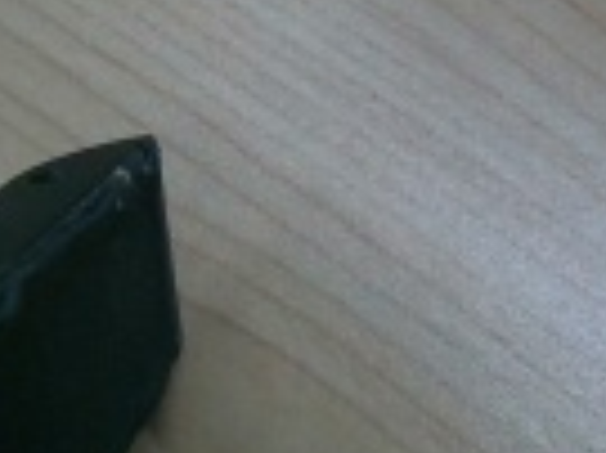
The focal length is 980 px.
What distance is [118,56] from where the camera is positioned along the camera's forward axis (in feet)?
0.40

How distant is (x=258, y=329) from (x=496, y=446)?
1.06 inches

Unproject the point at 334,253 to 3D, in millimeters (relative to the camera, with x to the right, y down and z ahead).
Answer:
(4, 3, 106)

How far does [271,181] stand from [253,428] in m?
0.03

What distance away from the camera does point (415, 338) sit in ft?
0.33

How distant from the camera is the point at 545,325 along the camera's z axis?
0.10m

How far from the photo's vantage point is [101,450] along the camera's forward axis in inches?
3.25

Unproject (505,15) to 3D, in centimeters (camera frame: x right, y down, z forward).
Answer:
(2.4, -2.5, 11.2)

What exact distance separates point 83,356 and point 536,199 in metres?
0.05

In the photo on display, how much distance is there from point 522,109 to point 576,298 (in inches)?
0.89

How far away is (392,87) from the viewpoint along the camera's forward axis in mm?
112

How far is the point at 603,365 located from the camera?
0.313 feet

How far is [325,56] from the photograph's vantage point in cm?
11.5

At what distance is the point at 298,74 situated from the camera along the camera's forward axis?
115 mm

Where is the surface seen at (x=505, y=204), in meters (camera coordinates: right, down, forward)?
(0.022, -0.002, 0.104)

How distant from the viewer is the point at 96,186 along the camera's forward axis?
82mm

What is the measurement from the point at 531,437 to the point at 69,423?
42 millimetres

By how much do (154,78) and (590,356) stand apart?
59 mm
